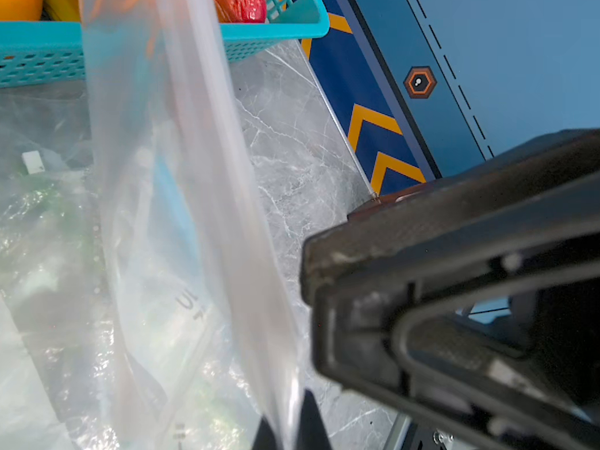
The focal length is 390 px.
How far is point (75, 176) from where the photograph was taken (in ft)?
0.884

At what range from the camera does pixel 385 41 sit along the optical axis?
22.03 inches

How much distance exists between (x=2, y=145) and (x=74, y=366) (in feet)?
0.456

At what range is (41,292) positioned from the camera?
23.9cm

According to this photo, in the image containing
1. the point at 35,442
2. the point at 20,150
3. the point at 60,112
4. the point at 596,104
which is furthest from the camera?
the point at 596,104

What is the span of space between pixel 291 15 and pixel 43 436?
0.389 meters

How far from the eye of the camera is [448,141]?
0.567 meters

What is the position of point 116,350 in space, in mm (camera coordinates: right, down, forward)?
(-119, 75, 256)

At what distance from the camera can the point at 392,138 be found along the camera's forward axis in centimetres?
60.9

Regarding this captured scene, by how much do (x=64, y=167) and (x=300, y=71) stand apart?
0.350 m

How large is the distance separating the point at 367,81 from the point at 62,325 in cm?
51.1

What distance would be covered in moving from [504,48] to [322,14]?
263mm

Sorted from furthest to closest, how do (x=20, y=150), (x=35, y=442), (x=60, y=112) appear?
1. (x=60, y=112)
2. (x=20, y=150)
3. (x=35, y=442)

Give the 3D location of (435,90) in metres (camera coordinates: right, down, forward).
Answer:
(0.196, -0.185, 0.550)

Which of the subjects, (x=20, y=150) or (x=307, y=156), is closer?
(x=20, y=150)

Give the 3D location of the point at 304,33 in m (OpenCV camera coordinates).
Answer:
(0.004, -0.170, 0.350)

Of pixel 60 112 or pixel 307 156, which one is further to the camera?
pixel 307 156

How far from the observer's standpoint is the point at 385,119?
23.75 inches

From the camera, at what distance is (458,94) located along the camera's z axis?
21.12 inches

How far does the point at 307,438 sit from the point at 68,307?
0.223 m

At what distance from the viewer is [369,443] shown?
41.9 centimetres

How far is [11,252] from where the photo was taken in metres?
0.232

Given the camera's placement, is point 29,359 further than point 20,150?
No
